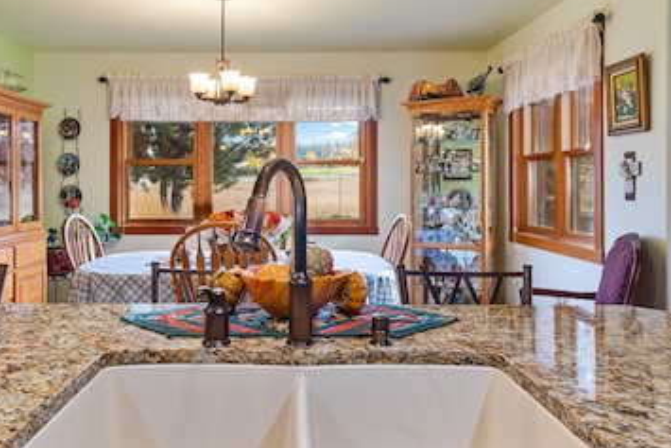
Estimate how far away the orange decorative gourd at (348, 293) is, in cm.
133.9
